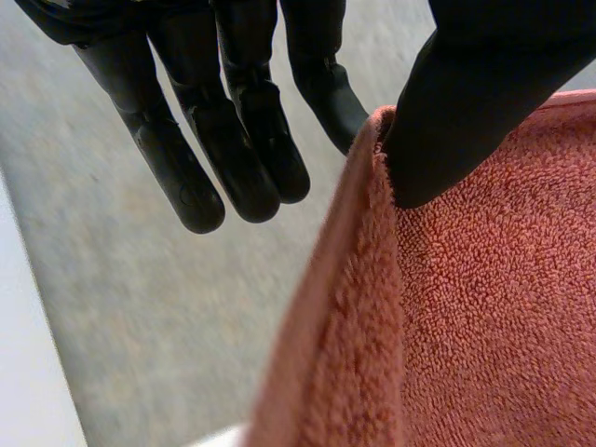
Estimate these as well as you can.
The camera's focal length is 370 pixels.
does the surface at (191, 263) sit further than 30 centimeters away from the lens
yes
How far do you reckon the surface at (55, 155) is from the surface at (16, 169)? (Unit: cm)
5.8 centimeters or so.
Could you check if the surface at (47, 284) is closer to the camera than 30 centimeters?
no
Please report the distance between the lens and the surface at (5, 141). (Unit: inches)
Approximately 22.1 inches.
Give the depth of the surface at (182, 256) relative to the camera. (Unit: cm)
Roughly 62.4 centimeters from the viewpoint.
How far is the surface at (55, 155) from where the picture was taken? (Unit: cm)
57.9 centimeters from the camera.
